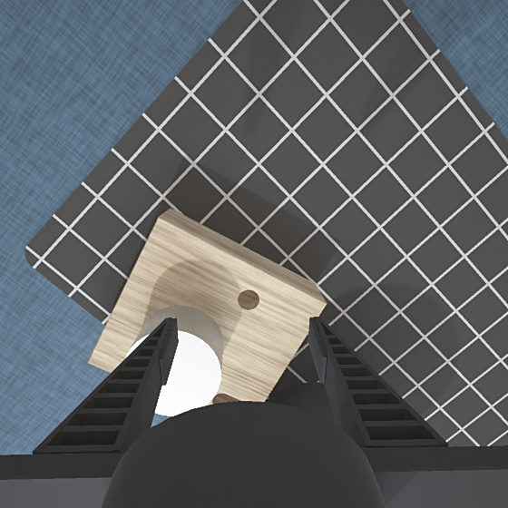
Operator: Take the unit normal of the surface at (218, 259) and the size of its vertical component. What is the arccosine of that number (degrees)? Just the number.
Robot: 0
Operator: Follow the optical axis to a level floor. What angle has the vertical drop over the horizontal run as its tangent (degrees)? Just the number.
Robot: 75
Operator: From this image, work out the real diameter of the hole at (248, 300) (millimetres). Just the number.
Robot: 12
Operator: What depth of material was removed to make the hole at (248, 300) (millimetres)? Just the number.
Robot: 10
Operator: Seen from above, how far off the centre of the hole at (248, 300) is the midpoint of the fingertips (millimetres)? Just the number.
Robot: 11
